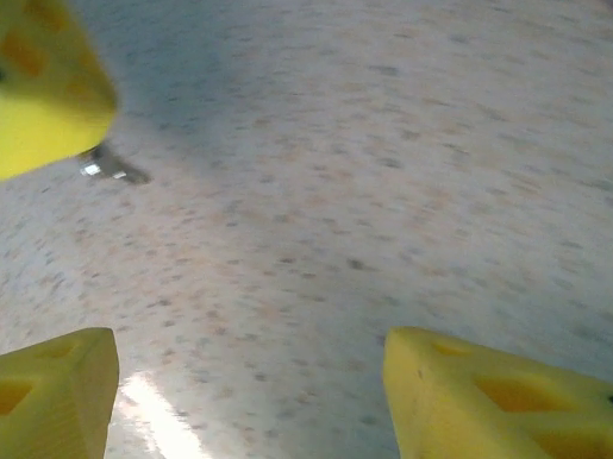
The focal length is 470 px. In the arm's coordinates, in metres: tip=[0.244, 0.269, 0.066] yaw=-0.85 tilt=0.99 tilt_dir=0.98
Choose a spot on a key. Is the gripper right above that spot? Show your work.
Key: pixel (112, 170)
Where the gripper would land: (319, 374)
Error right in the image ≈ -0.051 m
Error up in the image ≈ 0.058 m
Image right, in the arm's axes = (cos(yaw), sin(yaw)) = (cos(-0.85), sin(-0.85)) = (0.660, -0.751)
Image up, in the arm's axes = (-sin(yaw), cos(yaw)) = (0.751, 0.660)
Move = error right * image right + error up * image up = -0.051 * (0.660, -0.751) + 0.058 * (0.751, 0.660) = (0.010, 0.077) m
New position = tip + move = (0.244, 0.269) + (0.010, 0.077) = (0.254, 0.346) m
Distance to move = sqrt(0.010^2 + 0.077^2) = 0.078 m
Lined up (within 0.02 m)? 0.078 >= 0.02, so no
